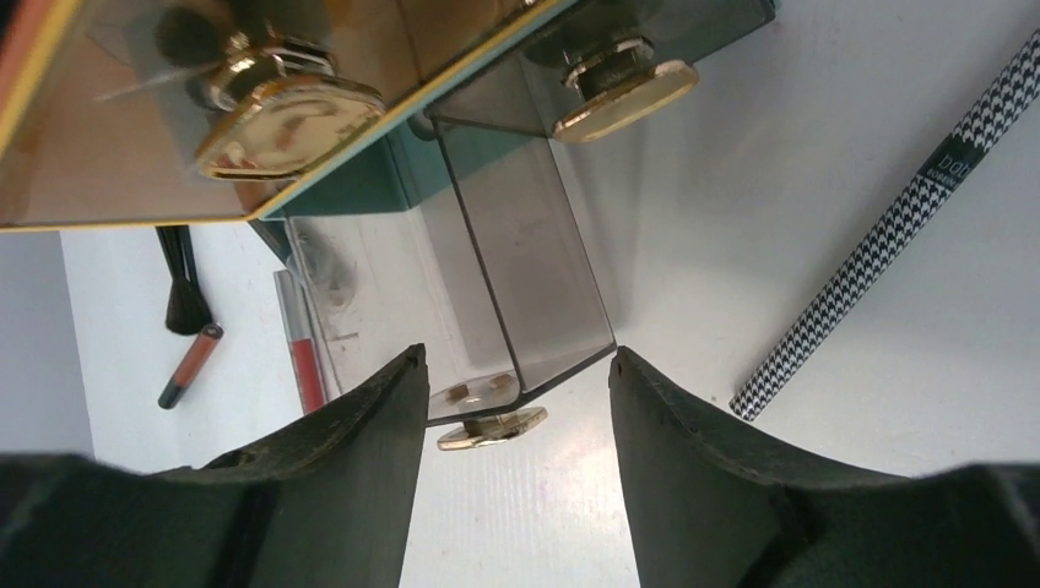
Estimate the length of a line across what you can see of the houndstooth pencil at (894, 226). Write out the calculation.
Real size ≈ 1.0 cm
Edge pixels: (881, 215), (911, 241)
Apparent size = sqrt((911 - 881)^2 + (241 - 215)^2) = 40 px
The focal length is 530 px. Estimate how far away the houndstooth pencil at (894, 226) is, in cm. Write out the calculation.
Depth = focal length * real size / apparent size = 530 * 1.0 / 40 = 13.2 cm
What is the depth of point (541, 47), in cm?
12.4
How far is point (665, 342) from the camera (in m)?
0.185
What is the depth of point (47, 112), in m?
0.091
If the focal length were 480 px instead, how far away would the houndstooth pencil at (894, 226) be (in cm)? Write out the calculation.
Depth = focal length * real size / apparent size = 480 * 1.0 / 40 = 12.0 cm
